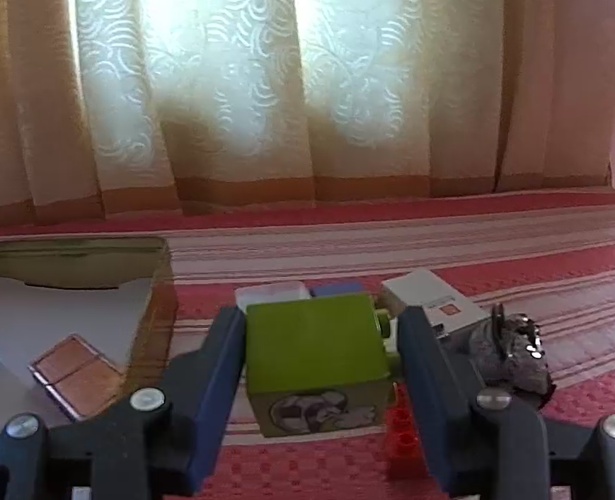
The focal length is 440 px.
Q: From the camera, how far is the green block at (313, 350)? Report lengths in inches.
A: I'd say 4.3 in.
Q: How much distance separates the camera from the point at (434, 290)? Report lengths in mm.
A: Somewhere near 294 mm.
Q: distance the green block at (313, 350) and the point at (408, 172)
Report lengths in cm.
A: Looks like 44.7 cm.
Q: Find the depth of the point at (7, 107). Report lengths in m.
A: Maybe 0.382 m.
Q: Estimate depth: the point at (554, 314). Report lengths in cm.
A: It's roughly 29.9 cm from the lens.
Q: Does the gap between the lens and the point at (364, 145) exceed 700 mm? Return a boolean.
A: false
